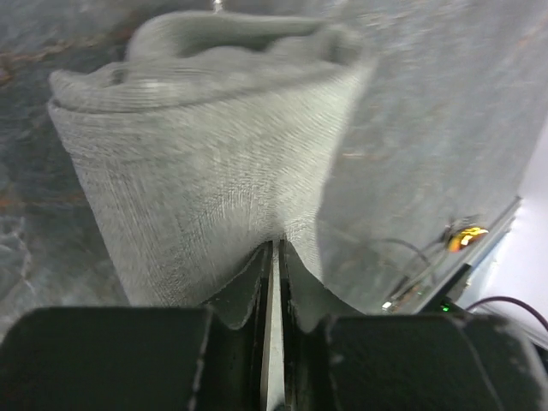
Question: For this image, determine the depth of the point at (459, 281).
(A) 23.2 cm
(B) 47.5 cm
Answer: (B)

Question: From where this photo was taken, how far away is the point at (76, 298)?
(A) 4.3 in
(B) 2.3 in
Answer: (A)

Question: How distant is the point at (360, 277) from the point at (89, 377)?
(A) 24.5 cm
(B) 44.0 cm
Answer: (A)

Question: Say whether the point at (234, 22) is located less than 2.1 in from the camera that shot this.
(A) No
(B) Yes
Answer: (A)

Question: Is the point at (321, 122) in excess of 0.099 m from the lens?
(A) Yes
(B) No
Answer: (A)

